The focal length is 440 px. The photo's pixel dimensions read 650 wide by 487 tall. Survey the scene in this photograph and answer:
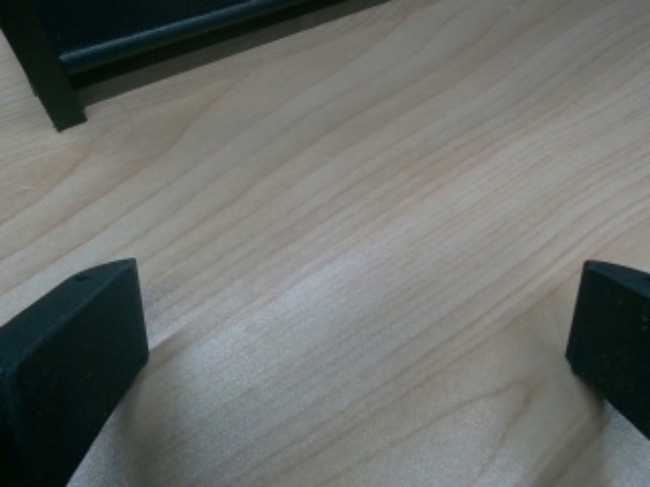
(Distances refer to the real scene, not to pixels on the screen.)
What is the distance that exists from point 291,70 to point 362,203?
5.9cm

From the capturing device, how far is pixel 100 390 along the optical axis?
0.208 ft

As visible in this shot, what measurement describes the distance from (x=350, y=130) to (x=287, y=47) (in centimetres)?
4.7

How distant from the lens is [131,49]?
118 mm

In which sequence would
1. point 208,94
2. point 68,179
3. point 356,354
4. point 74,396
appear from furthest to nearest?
point 208,94 → point 68,179 → point 356,354 → point 74,396

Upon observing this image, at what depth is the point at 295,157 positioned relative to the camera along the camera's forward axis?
0.113 metres

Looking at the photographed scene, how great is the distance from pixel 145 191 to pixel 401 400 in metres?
0.074

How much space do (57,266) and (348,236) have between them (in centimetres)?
6.2

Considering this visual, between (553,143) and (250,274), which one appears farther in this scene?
(553,143)

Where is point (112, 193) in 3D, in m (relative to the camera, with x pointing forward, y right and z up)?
(0.104, -0.051, 0.012)

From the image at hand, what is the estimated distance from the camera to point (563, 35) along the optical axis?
0.153 m

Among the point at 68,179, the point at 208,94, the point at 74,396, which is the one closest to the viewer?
the point at 74,396

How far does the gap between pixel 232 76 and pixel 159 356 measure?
90 mm

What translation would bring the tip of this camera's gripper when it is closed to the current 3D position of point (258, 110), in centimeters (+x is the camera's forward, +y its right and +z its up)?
(1.1, -2.6, 4.5)

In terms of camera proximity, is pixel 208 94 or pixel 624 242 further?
pixel 208 94

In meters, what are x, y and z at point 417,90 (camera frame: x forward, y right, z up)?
(0.131, 0.027, 0.046)

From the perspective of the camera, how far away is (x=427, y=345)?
0.083 m

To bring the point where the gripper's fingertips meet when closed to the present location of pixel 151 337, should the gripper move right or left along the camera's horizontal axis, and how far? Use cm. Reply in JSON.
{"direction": "left", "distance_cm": 4.0}

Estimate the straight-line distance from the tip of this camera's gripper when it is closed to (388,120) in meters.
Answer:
0.044

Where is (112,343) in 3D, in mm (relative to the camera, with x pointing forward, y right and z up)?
(67, -33, -15)

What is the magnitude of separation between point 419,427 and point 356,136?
74 millimetres

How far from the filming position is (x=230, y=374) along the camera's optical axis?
0.258ft

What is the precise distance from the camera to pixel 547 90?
133 mm

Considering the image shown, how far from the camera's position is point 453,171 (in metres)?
0.111

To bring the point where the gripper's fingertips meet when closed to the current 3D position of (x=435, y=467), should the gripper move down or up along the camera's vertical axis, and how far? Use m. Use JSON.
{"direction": "down", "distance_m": 0.029}

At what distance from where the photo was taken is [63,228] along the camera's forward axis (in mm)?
97
